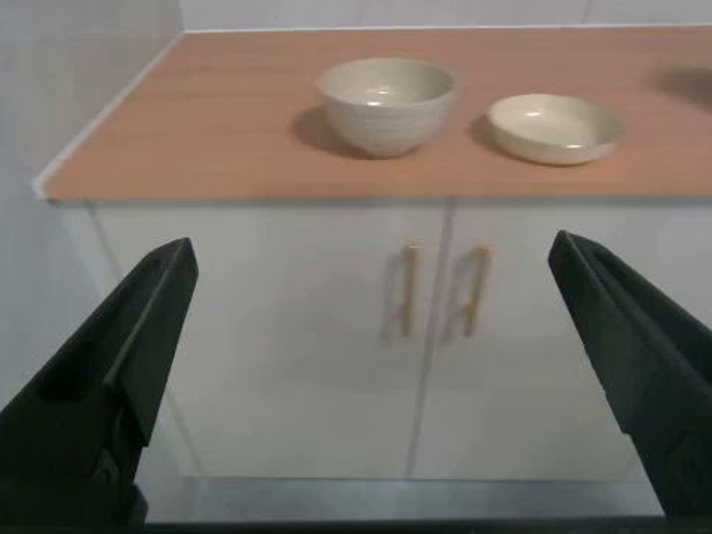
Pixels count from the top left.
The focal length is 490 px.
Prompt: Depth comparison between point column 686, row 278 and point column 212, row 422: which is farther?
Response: point column 212, row 422

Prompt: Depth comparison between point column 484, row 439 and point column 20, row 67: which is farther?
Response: point column 484, row 439

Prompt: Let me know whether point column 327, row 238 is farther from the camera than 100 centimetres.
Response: No

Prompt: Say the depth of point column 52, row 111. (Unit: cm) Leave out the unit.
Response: 48.9

